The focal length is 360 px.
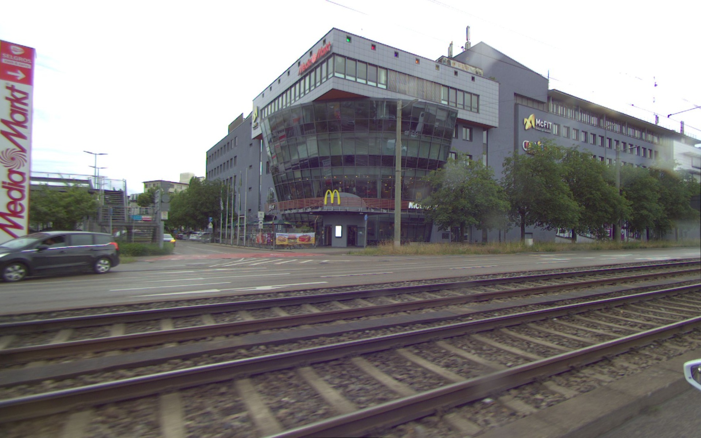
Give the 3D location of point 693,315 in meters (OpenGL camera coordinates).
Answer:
(5.41, -1.44, -5.71)

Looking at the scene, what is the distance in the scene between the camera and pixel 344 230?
38.6m

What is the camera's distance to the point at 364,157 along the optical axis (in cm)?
3954

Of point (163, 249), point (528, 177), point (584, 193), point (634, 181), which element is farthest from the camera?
point (634, 181)

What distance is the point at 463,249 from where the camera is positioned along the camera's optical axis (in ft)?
88.7

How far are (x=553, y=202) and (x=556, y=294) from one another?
93.8 ft

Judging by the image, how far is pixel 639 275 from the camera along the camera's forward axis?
37.0ft

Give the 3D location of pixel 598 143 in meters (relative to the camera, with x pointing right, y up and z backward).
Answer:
(42.88, 13.10, -62.88)

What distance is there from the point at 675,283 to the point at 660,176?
51.3 meters

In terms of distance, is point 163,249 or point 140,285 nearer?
point 140,285

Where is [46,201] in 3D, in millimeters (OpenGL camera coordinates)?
(-18734, 1165, -21947)

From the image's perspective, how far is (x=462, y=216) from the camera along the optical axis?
95.6 ft

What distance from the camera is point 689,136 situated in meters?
79.8

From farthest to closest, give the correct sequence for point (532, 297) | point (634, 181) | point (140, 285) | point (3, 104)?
point (634, 181) → point (3, 104) → point (140, 285) → point (532, 297)

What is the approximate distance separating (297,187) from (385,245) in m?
25.4

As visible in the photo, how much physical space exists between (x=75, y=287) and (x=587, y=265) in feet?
54.8

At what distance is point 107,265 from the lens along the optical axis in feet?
46.7

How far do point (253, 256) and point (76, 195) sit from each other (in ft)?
39.4

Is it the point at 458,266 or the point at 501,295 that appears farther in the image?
the point at 458,266

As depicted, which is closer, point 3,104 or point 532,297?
point 532,297

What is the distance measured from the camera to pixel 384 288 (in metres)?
8.30

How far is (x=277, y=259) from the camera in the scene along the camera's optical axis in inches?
734

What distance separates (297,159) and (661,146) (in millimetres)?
78431
